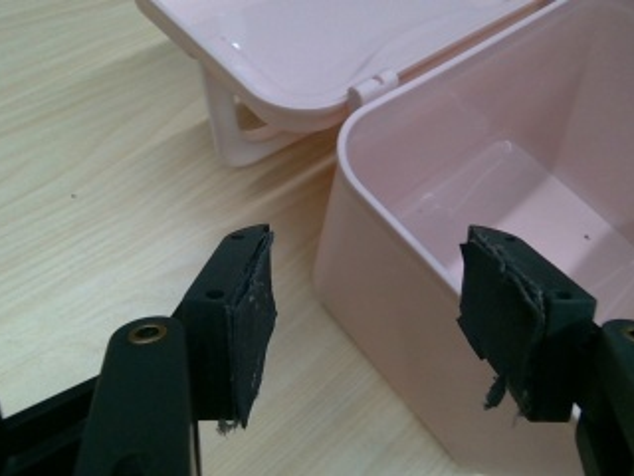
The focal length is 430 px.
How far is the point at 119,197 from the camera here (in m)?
0.271

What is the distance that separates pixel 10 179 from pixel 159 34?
0.157 meters

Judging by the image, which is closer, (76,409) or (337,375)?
(76,409)

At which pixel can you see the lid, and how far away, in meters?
(310, 50), 0.214 meters

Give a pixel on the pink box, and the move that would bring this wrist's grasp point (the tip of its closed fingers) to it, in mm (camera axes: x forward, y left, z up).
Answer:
(379, 298), offset (67, -13, -18)

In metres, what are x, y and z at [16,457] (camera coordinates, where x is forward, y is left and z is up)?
(0.062, 0.043, -0.031)

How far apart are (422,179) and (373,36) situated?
0.338 ft

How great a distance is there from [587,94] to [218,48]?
0.231m

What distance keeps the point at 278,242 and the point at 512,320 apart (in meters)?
0.199

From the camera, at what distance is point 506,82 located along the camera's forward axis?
0.788ft

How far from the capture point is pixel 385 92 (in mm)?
162

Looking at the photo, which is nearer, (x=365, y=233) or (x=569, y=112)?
(x=365, y=233)

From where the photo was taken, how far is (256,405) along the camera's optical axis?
22.6 cm

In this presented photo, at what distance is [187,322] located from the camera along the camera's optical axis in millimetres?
74

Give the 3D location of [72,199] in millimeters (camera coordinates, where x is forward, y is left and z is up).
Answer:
(266, 148, 24)

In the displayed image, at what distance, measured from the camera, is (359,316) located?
0.212 m

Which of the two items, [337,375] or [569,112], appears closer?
[337,375]

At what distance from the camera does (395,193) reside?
275 mm

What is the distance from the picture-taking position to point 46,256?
248mm
